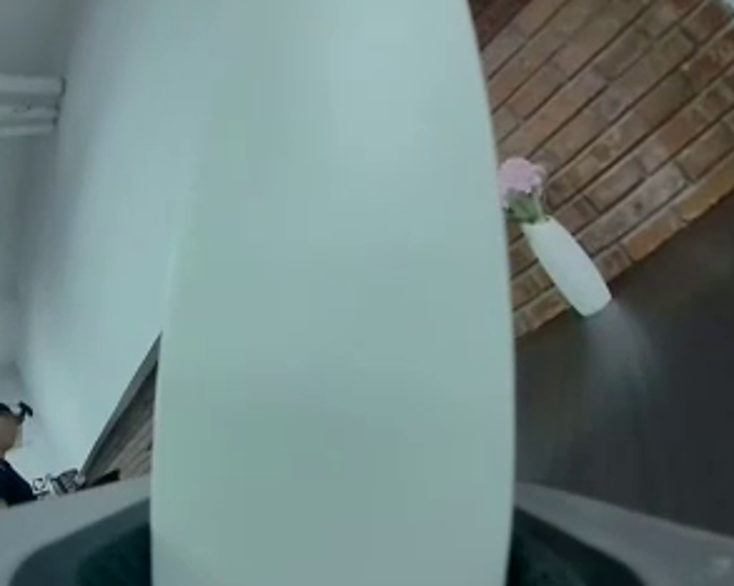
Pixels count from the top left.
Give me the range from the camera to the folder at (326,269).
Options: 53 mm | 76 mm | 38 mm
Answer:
76 mm
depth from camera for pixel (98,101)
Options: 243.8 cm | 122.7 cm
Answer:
122.7 cm
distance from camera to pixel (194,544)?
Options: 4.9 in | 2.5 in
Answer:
2.5 in
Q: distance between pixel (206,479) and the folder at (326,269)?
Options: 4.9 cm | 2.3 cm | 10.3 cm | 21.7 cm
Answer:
4.9 cm
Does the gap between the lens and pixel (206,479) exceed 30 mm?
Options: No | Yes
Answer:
Yes
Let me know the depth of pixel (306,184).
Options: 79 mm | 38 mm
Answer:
79 mm
